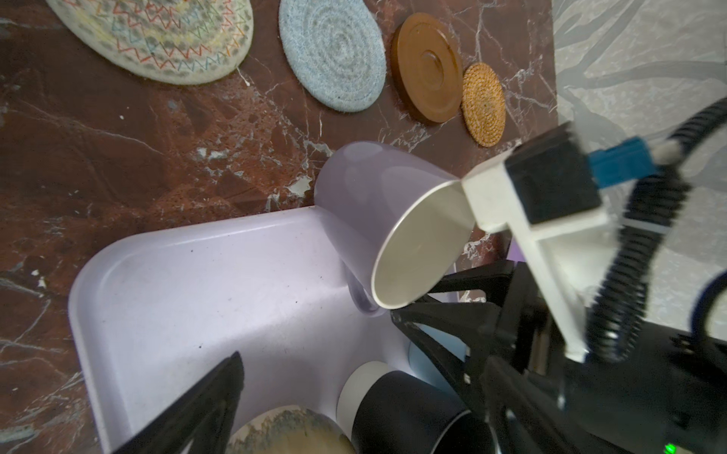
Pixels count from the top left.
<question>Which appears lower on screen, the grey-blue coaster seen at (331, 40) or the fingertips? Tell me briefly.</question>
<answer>In the photo, the fingertips appear lower than the grey-blue coaster seen at (331, 40).</answer>
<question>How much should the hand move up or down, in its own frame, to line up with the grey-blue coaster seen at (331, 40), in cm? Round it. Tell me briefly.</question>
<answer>Shift 12 centimetres up.</answer>
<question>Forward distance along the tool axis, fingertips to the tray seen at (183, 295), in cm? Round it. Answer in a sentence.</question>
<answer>The forward distance from the fingertips along the tool axis to the tray seen at (183, 295) is 7 centimetres.</answer>
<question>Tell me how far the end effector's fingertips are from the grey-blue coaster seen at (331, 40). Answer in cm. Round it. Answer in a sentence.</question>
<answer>The straight-line distance between the gripper tips and the grey-blue coaster seen at (331, 40) is 24 centimetres.</answer>
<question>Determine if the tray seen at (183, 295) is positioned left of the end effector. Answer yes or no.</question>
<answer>yes</answer>
